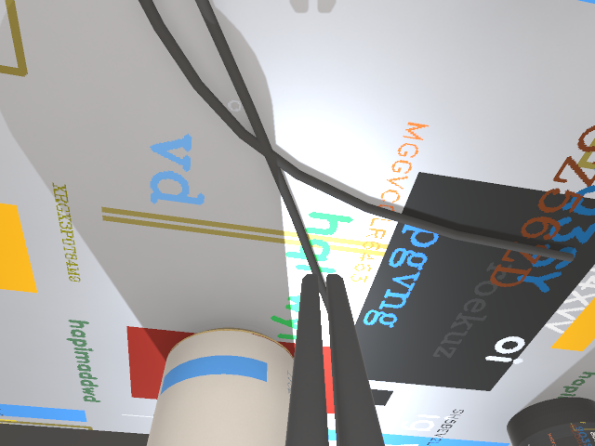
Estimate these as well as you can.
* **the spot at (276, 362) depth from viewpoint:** 8 inches
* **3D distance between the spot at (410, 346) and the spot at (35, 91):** 8 inches
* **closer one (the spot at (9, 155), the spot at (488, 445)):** The spot at (9, 155)
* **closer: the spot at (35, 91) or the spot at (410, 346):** The spot at (35, 91)
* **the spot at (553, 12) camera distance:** 5 inches
